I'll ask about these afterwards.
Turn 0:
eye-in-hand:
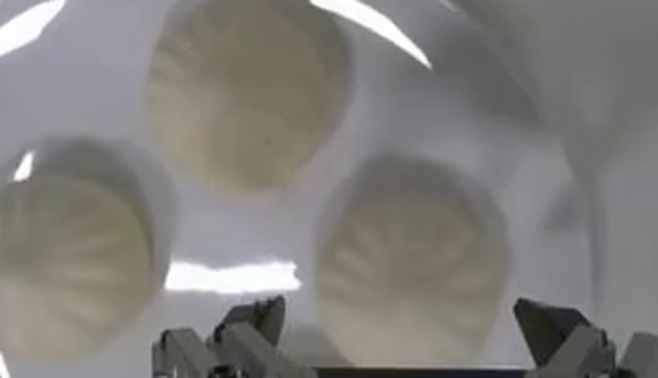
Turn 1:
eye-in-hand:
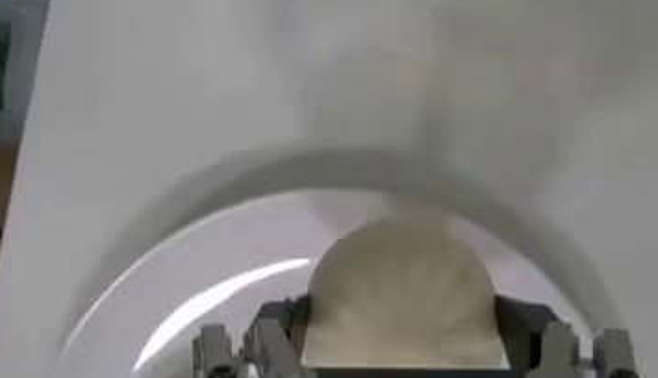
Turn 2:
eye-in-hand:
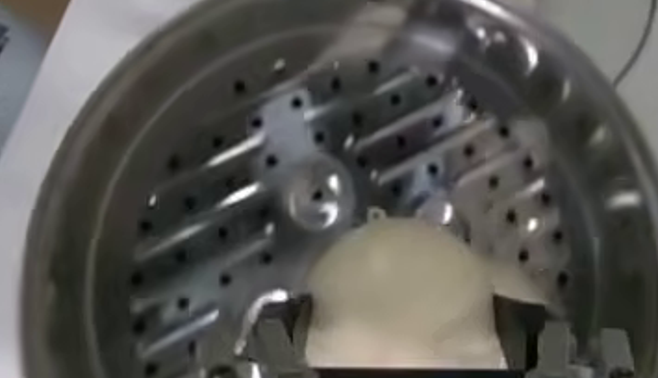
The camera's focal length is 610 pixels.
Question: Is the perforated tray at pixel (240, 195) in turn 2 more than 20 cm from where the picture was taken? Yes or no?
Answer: Yes.

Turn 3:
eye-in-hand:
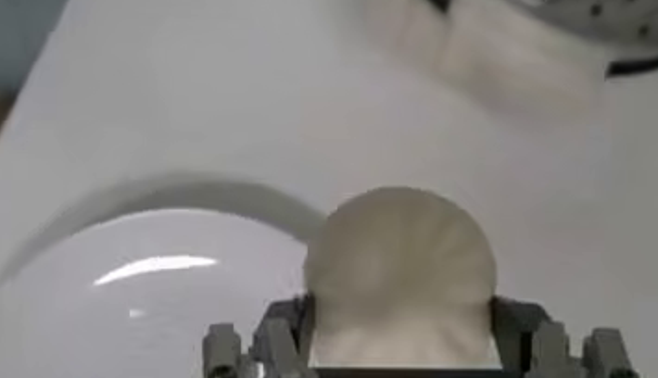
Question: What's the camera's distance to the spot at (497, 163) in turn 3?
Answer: 49.1 cm.

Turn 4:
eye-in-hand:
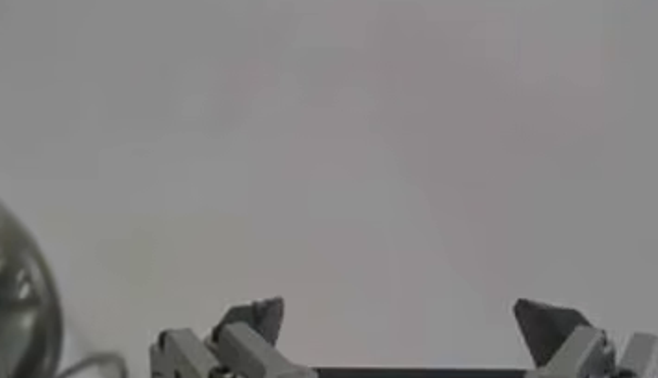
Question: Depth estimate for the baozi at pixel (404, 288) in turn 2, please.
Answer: Close to 22.9 cm.

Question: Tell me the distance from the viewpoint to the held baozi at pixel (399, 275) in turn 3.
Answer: It's 22.9 cm away.

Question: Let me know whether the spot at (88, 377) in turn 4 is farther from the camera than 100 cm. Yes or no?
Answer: No.

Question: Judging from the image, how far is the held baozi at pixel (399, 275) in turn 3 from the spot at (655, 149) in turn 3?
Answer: Close to 38.3 cm.

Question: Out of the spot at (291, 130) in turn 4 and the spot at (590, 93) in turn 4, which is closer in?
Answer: Should be the spot at (590, 93) in turn 4.

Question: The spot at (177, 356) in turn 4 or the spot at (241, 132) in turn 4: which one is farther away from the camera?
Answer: The spot at (241, 132) in turn 4, I'd say.

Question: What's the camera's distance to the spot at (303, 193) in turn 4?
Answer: It's about 54.1 cm away.

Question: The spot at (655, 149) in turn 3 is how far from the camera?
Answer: It's 50.5 cm away.

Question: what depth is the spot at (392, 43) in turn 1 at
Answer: Close to 33.6 cm.

